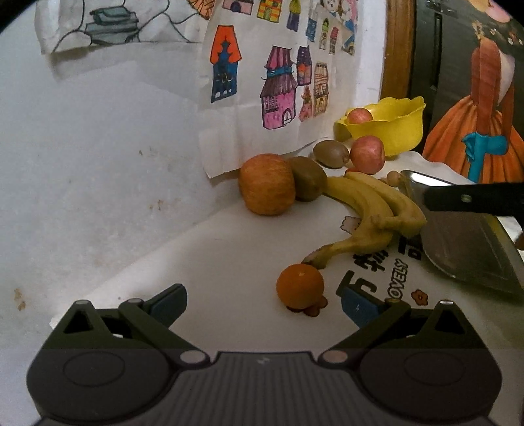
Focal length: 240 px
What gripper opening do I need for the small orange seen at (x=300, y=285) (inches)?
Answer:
1.3 inches
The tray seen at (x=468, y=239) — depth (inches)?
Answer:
10.0 inches
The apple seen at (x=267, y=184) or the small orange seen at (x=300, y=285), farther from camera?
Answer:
the apple
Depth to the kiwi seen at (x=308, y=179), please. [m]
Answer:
0.273 meters
